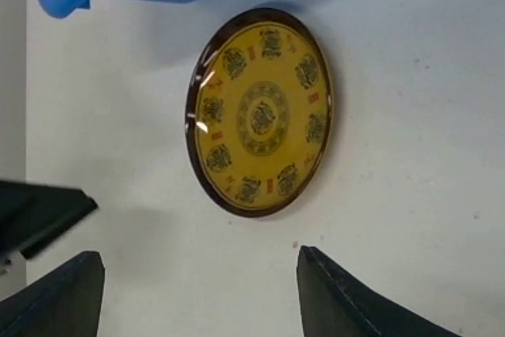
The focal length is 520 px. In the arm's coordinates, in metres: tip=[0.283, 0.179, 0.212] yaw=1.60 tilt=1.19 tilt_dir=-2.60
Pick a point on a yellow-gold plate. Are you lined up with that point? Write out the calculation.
Yellow-gold plate: pixel (260, 104)
Where the gripper would land, going straight down: (488, 241)
Gap right in the image: about -0.156 m
Gap up in the image: about 0.100 m
Image right, in the arm's axes = (cos(yaw), sin(yaw)) = (cos(1.60), sin(1.60)) = (-0.029, 1.000)
Image up, in the arm's axes = (-sin(yaw), cos(yaw)) = (-1.000, -0.029)
Move = gap right * image right + gap up * image up = -0.156 * (-0.029, 1.000) + 0.100 * (-1.000, -0.029) = (-0.095, -0.159) m
Target = tip + move = (0.283, 0.179) + (-0.095, -0.159) = (0.188, 0.020) m
Distance to move = sqrt((-0.095)^2 + (-0.159)^2) = 0.185 m
Lined up (within 0.02 m)? 0.185 >= 0.02, so no
